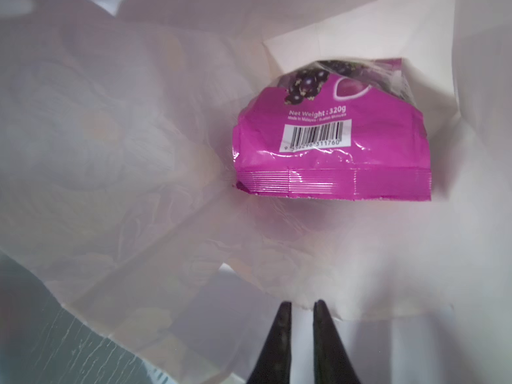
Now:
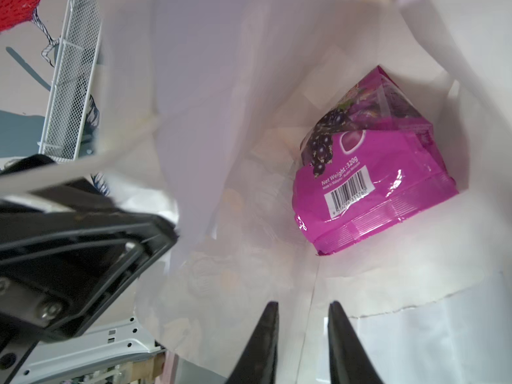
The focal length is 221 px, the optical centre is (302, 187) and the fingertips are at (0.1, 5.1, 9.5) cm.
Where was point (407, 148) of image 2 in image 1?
[408, 125]
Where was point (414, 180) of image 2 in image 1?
[397, 161]
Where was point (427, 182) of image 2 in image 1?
[409, 171]
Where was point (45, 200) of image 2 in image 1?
out of view
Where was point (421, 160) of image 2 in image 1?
[415, 144]
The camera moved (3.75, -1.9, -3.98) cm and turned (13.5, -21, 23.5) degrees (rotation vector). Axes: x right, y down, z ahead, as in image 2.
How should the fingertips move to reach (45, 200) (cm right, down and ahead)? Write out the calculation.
Match in image 1: out of view, so can't triangulate
Depth by eye ≈ 9.1 cm
Right of the camera = (x − centre x) × depth / focal length = (45 − 302) × 9.1 / 221 = -10.6 cm
Down from the camera = (y − centre y) × depth / focal length = (200 − 187) × 9.1 / 221 = 0.5 cm
From the fingertips = (right, down, depth) − fingertips = (-10.6, 0.5, 9.1) − (0.1, 5.1, 9.5) = (-10.7, -4.6, -0.4) cm
Between the fingers? no
